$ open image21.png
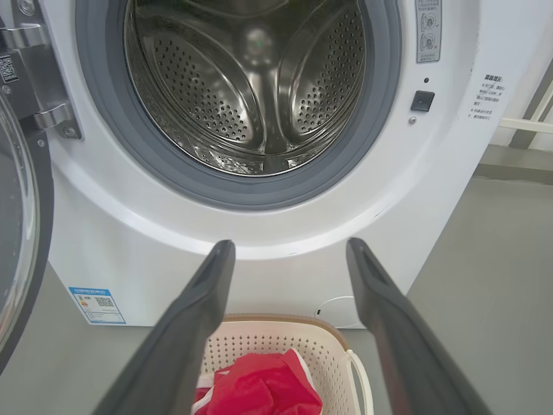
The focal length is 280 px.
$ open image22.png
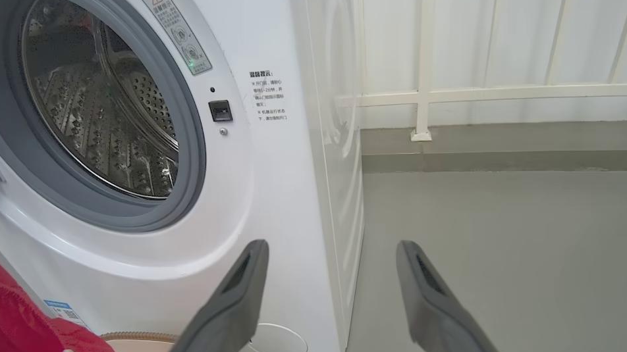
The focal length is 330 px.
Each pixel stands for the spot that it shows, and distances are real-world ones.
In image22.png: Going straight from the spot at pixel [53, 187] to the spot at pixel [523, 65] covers 1312 mm.
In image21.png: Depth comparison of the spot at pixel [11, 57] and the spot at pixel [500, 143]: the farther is the spot at pixel [500, 143].
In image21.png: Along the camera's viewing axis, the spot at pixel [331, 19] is 532 mm out.
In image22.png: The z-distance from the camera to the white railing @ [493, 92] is 1148 mm.
